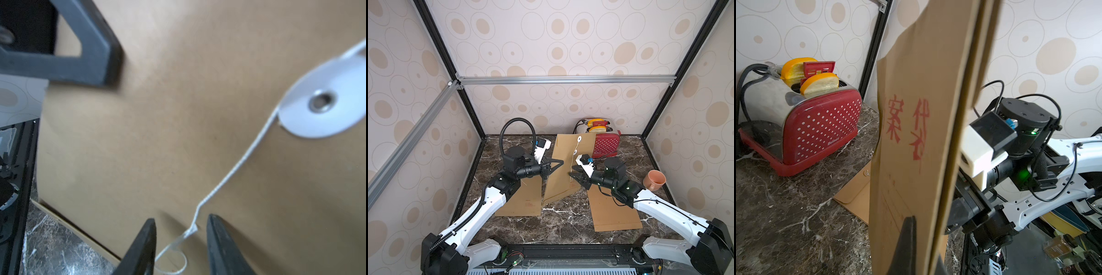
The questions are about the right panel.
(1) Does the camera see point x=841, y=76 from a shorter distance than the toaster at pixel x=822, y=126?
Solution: nope
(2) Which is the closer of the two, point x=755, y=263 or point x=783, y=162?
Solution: point x=755, y=263
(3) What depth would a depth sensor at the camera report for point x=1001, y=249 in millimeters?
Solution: 532
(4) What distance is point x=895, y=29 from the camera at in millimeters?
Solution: 694
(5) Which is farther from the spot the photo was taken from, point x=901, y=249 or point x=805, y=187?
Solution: point x=805, y=187
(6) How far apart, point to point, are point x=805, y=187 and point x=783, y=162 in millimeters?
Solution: 76
